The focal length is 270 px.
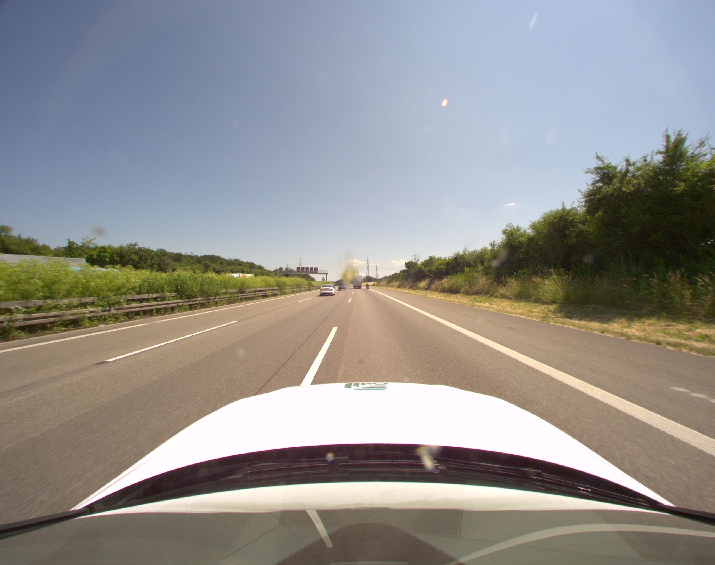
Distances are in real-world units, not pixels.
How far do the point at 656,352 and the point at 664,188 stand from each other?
9.43 metres

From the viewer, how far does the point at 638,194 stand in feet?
36.5

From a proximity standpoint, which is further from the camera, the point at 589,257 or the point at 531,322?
the point at 589,257

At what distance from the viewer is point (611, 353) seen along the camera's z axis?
5.39m

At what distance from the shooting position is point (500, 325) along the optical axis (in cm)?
902

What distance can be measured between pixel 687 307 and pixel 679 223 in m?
4.65

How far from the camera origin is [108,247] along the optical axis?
39.3 meters

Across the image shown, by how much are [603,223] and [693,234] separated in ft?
10.4

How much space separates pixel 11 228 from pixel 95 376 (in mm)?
40088

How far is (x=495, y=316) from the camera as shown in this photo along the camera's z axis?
1141cm

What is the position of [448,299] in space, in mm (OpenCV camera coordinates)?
(7210, 1524, 22381)

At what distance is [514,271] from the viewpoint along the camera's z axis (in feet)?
72.3

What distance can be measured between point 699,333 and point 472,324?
5622mm

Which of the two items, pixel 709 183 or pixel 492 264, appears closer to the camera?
pixel 709 183

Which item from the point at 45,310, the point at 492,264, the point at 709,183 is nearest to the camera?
the point at 45,310

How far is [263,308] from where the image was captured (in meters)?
17.5

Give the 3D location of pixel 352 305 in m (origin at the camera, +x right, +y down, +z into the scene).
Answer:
(-0.65, 1.67, 18.27)

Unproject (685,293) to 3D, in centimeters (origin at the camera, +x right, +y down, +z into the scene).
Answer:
(1026, 40, 851)

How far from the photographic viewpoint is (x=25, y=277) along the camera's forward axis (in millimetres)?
8250

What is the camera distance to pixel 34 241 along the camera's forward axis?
30.2 meters

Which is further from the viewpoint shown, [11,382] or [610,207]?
[610,207]

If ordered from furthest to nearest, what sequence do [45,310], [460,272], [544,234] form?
[460,272] → [544,234] → [45,310]

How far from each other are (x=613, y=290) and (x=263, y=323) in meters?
14.3
